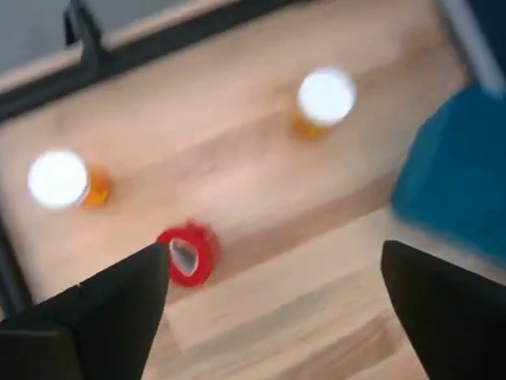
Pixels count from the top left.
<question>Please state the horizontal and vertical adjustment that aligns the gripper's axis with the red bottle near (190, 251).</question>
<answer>left by 0.050 metres, down by 0.059 metres</answer>
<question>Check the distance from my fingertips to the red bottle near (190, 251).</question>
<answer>0.131 metres</answer>
